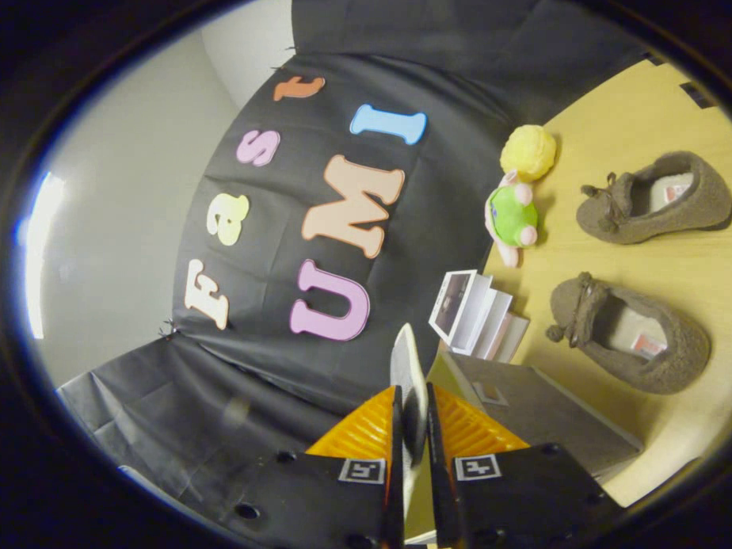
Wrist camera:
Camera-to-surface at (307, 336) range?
I'd say 1043 mm.
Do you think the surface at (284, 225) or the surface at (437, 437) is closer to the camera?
The surface at (437, 437) is nearer.
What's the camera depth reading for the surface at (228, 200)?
1068 mm.
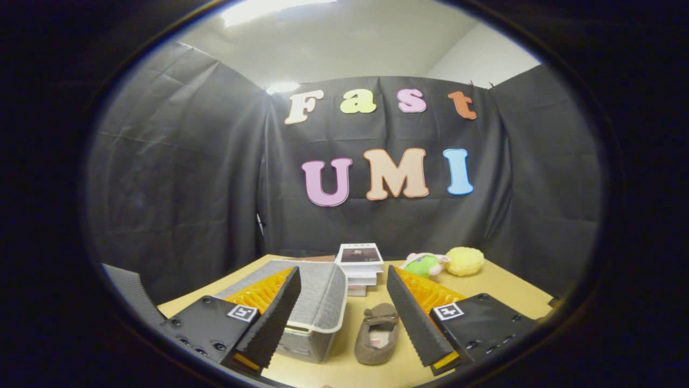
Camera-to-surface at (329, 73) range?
I'd say 1143 mm.
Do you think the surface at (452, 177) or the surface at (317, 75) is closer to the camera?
The surface at (452, 177) is nearer.
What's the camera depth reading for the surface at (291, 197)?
1093 mm.
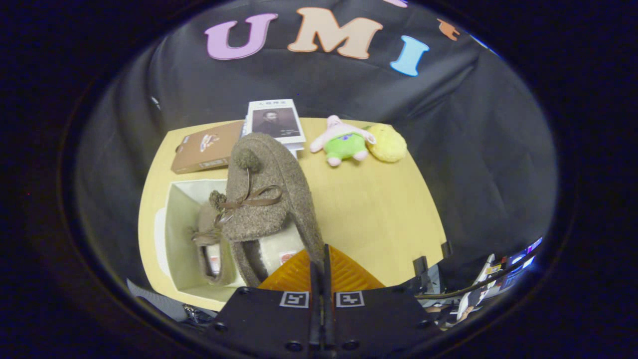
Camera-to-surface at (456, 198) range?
I'd say 793 mm.
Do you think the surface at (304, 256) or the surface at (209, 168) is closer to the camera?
The surface at (304, 256) is nearer.
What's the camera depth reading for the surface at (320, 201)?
484 mm.
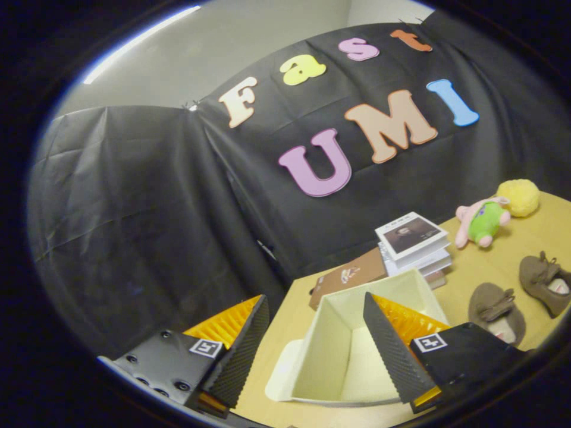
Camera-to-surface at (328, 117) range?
I'd say 824 mm.
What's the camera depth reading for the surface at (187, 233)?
836 mm.
